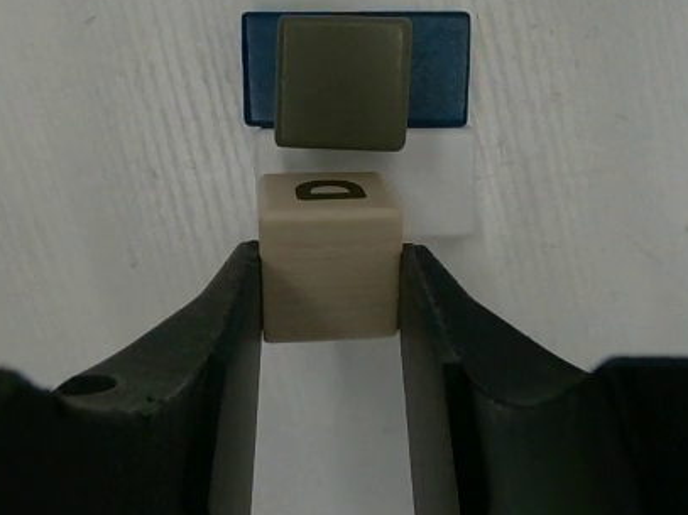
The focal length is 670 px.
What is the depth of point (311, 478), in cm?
20.7
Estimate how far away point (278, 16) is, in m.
0.170
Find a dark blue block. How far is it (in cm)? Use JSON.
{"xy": [442, 34], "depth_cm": 17.0}
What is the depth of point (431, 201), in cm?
17.8
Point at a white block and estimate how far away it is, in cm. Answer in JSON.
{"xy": [426, 174], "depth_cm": 17.7}
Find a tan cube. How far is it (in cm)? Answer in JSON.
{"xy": [328, 225], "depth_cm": 13.5}
